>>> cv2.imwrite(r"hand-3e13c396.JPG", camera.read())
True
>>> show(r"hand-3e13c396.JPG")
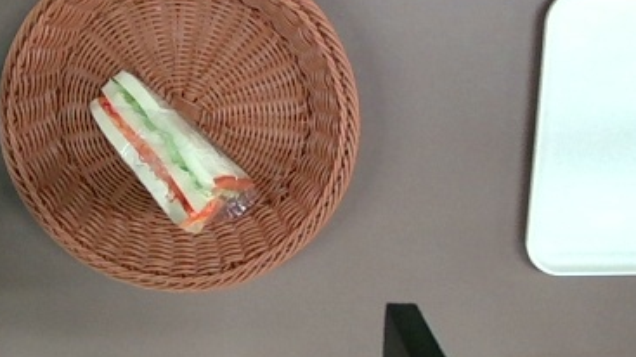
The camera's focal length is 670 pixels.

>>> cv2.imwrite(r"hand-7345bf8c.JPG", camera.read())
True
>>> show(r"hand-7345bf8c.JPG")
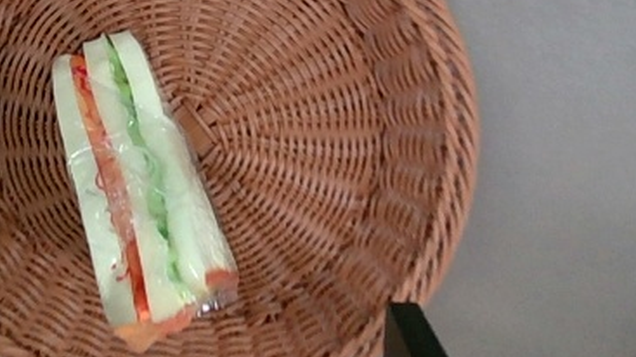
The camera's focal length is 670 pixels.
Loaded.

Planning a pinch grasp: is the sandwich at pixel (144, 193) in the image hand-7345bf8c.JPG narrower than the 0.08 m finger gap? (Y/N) Y
